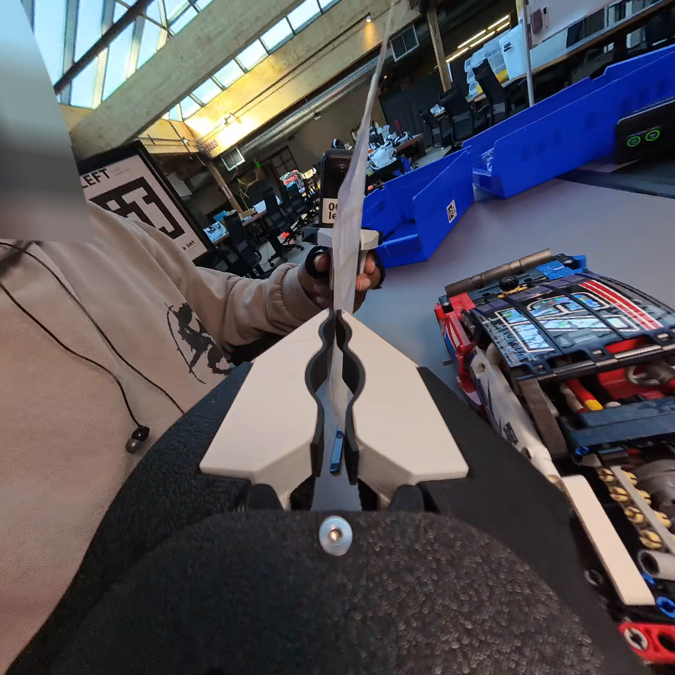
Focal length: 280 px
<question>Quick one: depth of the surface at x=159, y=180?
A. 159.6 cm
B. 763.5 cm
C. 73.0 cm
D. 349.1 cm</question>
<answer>C. 73.0 cm</answer>
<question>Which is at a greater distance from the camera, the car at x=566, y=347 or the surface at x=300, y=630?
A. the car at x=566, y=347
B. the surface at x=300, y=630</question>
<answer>A. the car at x=566, y=347</answer>
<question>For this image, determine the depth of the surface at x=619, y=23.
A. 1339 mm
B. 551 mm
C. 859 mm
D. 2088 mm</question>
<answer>D. 2088 mm</answer>
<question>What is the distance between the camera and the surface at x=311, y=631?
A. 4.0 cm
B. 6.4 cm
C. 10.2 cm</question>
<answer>A. 4.0 cm</answer>
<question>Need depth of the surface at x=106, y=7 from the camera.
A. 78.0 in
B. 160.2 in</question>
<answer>B. 160.2 in</answer>
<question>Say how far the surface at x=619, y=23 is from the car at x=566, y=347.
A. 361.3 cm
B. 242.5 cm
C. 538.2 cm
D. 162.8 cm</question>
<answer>A. 361.3 cm</answer>
